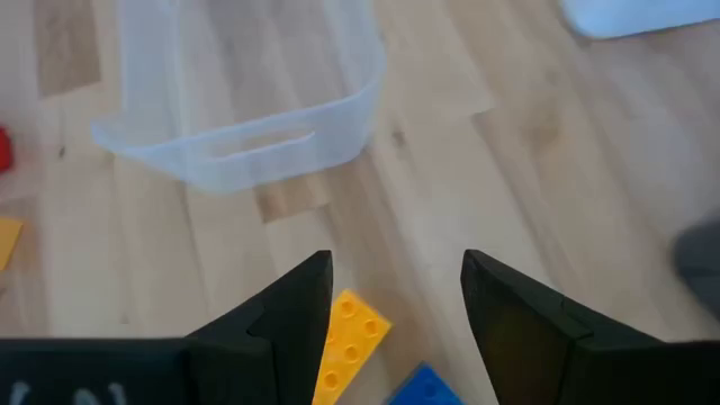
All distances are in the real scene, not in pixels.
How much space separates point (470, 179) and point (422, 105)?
62mm

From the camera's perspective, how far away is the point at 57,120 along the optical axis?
0.841 ft

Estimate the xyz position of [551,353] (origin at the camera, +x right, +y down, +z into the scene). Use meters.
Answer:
(0.033, 0.027, 0.063)

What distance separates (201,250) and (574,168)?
242 mm

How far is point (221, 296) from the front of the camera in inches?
8.47

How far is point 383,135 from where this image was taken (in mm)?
244

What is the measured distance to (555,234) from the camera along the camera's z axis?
0.726ft

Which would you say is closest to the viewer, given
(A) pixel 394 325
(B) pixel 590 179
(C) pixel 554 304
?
(C) pixel 554 304

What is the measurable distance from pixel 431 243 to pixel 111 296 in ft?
0.640

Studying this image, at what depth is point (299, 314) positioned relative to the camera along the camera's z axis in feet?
0.227

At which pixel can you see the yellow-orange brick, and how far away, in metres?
(345, 339), 0.190 metres

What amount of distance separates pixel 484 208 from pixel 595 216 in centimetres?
6.8

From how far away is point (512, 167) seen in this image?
23.6 centimetres

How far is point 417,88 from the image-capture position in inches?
10.06

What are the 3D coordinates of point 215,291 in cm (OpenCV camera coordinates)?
(-8.9, 5.3, 21.6)

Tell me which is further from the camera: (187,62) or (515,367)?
(187,62)

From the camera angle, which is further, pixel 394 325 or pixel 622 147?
pixel 622 147

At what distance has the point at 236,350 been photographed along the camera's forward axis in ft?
0.146
